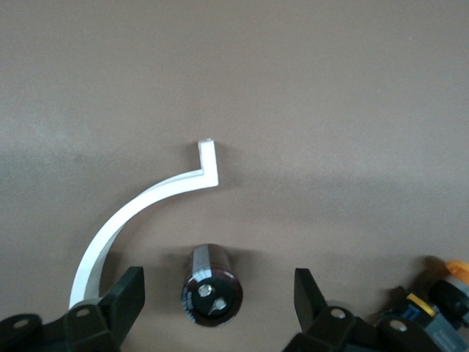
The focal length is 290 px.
<question>On a mirror-reversed display of this view, which side of the capacitor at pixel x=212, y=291 would the white curved bracket show up on, right or left? Answer in JSON.</question>
<answer>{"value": "right"}</answer>
<question>Suppose the robot is aiming for the capacitor but is positioned above the white curved bracket by mistake. To fix this, should it move left or right? Answer in JSON.</question>
<answer>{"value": "right"}</answer>
